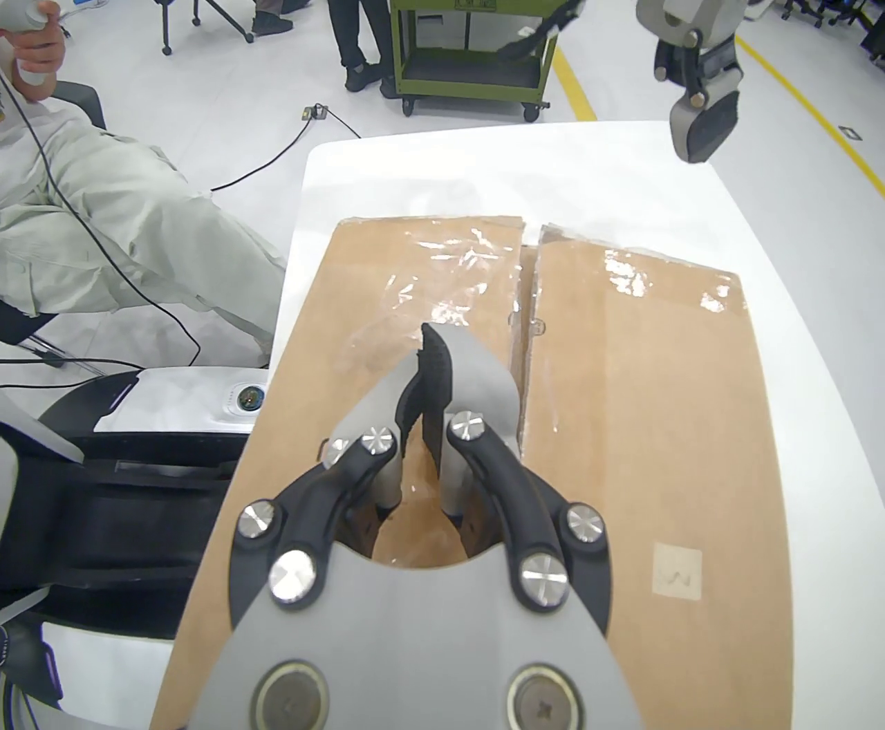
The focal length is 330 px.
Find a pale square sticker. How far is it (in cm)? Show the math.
Position in the image: (678, 571)
Opposite edges: (675, 597), (679, 546)
Apparent span = √((679 − 675)² + (597 − 546)²) = 51 px
Physical span ≈ 1.9 cm
Distance = focal length × physical span ÷ apparent span = 330 × 1.9 ÷ 51 = 12.3 cm
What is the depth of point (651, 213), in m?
0.403
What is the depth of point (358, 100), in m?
1.536
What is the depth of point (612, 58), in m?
1.663
